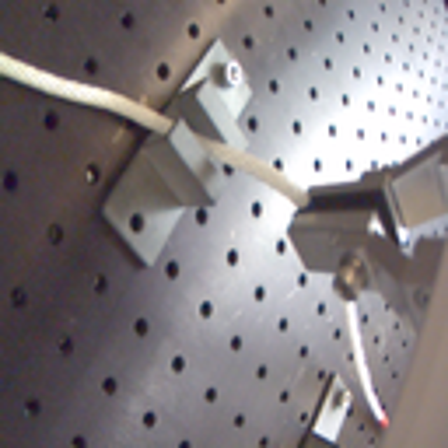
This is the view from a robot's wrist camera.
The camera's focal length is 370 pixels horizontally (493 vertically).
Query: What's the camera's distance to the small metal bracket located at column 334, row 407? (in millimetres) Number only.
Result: 237
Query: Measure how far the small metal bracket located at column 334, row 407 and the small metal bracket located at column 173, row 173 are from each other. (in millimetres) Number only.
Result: 172
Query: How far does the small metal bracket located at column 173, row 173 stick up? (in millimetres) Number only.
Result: 29
